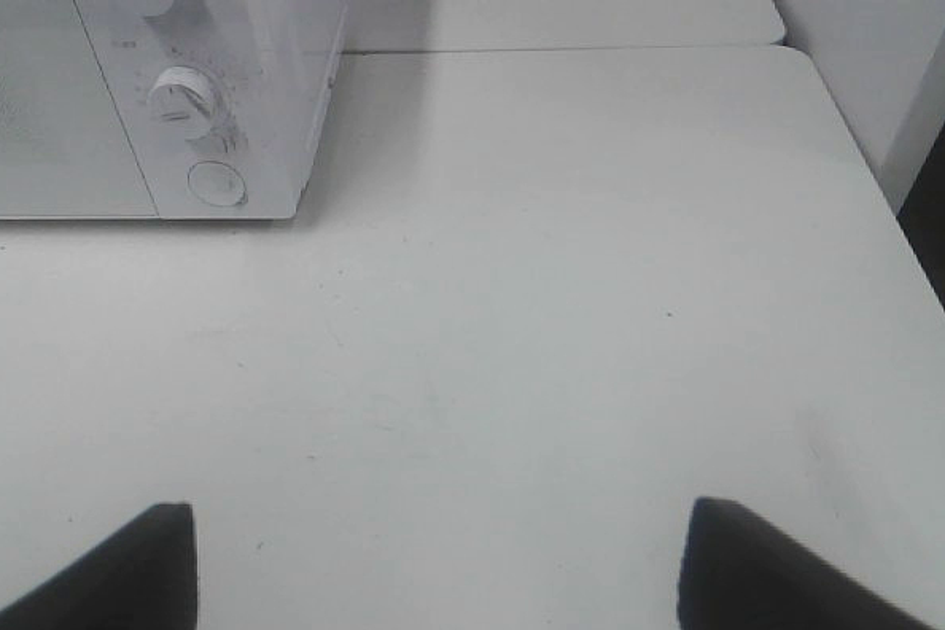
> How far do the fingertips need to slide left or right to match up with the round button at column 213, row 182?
left: 13.4 centimetres
